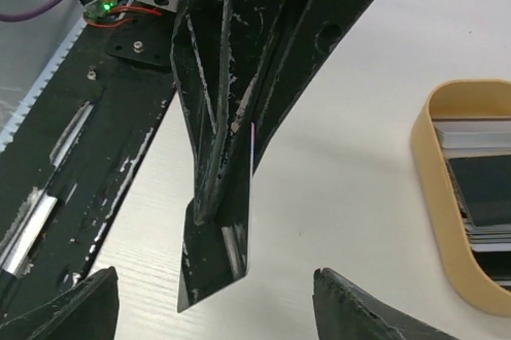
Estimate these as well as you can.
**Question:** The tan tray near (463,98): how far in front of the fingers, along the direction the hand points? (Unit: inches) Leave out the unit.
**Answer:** 9.2

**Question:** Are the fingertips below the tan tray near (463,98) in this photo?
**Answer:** yes

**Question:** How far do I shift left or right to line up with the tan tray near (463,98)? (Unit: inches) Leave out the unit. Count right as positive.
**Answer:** 8.1

